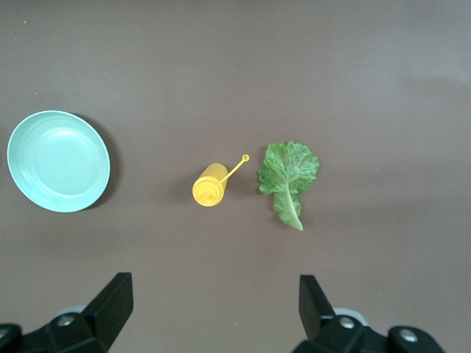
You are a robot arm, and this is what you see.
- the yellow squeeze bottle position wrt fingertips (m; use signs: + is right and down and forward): (-0.027, -0.018, 0.260)
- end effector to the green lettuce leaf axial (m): 0.389
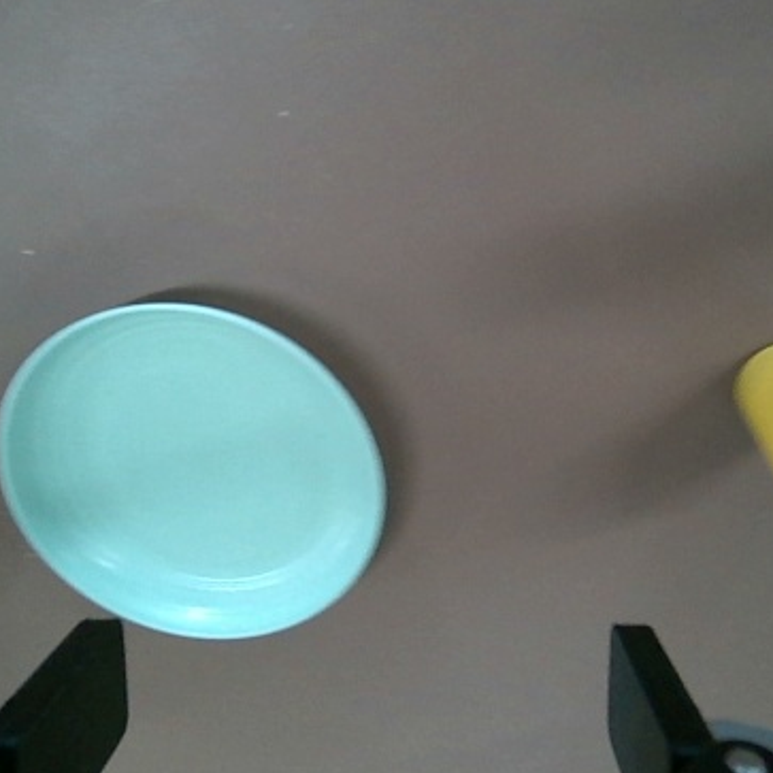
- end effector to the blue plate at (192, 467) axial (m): 0.273
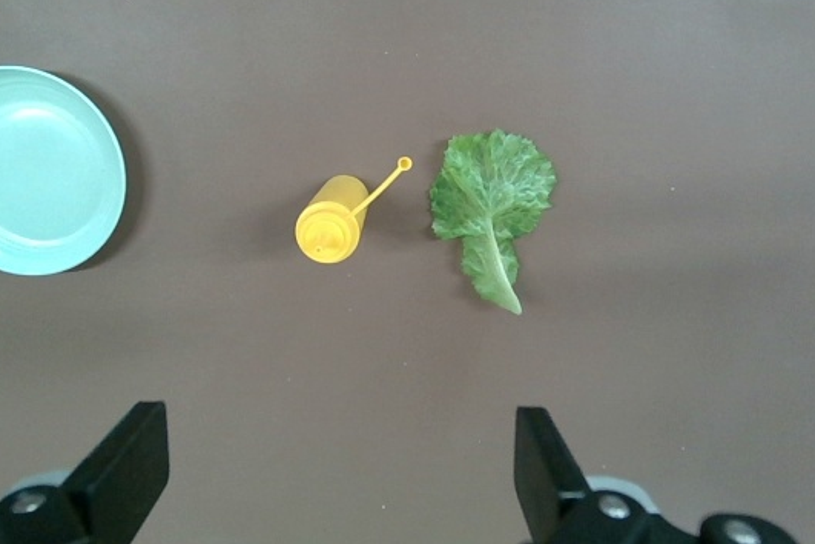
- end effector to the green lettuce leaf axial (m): 0.396
